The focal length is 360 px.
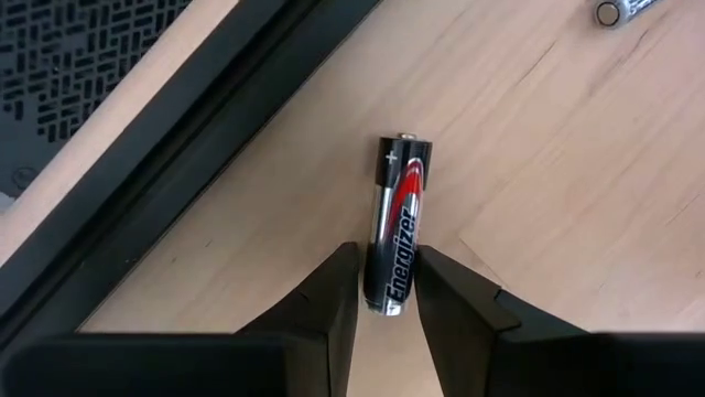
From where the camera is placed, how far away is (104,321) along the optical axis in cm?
9.6

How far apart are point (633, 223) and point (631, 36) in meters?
0.057

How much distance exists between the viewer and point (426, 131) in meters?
0.097

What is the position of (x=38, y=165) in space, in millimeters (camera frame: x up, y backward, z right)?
(9, -87, -78)

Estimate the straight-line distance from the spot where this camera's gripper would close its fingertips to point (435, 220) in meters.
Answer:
0.020

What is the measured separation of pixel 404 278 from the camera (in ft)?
0.327

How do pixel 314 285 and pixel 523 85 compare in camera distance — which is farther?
pixel 523 85

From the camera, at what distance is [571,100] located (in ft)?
0.333

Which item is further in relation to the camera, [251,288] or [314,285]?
[251,288]

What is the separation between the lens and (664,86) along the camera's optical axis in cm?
10.5

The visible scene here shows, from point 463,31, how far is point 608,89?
4.8cm

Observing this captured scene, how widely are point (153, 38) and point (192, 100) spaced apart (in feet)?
0.087

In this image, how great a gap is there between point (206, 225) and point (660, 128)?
5.37 inches

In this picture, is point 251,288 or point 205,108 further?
point 251,288

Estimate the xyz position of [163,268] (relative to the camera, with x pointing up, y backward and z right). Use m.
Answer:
(-0.018, -0.095, -0.051)

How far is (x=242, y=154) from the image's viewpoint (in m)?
0.091

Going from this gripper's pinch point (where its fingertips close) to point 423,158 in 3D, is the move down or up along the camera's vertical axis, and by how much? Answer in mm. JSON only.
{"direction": "up", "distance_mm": 30}

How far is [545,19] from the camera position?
9.5 cm

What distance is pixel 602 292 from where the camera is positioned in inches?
4.72

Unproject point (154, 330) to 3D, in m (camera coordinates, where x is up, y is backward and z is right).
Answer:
(-0.036, -0.098, -0.056)

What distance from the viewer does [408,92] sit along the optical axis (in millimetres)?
94

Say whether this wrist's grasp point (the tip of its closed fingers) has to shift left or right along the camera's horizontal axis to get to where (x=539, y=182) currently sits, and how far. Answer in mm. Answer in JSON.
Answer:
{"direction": "right", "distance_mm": 45}

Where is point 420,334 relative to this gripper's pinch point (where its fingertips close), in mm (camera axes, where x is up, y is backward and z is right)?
(-23, -3, 10)

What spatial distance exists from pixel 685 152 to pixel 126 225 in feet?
0.530
